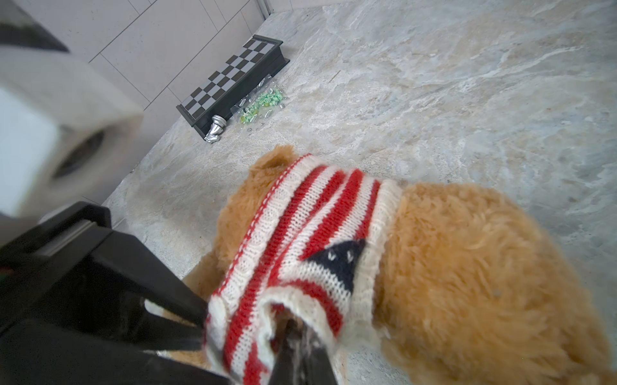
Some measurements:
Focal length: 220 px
What's nearer the camera in this picture, the spot at (97, 224) or the spot at (284, 297)?
=> The spot at (284, 297).
I want to know how far the spot at (446, 152) is from the camera.
=> 247 millimeters.
Roughly how much farther back than the spot at (236, 277) is the spot at (260, 105)?
=> 328 millimeters.
The spot at (236, 277) is how far from the spot at (337, 199)?
=> 62 millimeters.
how far between the spot at (97, 224) and the spot at (446, 152)
=> 315 millimeters.
